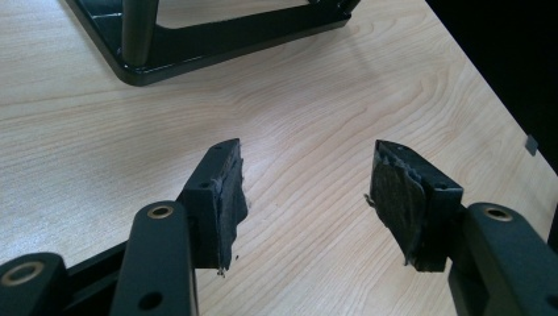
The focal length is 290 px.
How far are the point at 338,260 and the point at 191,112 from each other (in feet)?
0.478

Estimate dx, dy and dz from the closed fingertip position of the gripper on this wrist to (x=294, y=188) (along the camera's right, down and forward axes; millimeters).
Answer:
(1, 20, 97)

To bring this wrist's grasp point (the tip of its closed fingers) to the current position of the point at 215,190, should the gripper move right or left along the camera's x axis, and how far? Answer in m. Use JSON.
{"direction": "left", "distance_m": 0.026}

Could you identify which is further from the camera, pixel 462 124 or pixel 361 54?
pixel 462 124

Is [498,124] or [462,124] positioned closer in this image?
[462,124]

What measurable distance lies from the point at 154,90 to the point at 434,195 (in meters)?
0.177

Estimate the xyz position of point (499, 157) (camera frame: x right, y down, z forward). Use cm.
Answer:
(30.4, -0.1, 39.1)

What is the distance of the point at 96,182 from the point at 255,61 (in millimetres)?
154

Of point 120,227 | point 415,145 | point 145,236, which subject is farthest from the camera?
point 415,145

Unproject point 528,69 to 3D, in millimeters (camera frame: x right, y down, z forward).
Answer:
(407, -146, 463)

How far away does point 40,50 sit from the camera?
0.165 metres

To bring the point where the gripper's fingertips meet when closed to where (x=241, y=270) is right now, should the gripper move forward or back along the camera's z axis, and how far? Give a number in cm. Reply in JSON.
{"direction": "forward", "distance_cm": 5.6}

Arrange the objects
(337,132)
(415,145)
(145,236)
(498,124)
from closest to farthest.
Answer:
(145,236)
(337,132)
(415,145)
(498,124)

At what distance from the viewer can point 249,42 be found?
236 millimetres

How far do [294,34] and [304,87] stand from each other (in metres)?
0.055

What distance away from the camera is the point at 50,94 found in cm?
15.8

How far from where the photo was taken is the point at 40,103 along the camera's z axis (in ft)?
0.504

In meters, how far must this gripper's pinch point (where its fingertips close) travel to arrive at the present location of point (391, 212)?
0.036

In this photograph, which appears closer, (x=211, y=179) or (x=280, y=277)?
(x=211, y=179)

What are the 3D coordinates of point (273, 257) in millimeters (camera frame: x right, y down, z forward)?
(-4, 63, 180)

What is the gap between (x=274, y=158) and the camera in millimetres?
212

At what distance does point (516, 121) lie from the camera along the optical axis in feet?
1.612

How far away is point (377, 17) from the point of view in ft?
1.271

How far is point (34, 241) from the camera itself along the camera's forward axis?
13.0cm

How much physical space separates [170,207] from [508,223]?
0.261ft

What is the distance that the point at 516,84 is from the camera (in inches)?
18.82

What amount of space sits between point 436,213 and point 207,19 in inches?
9.09
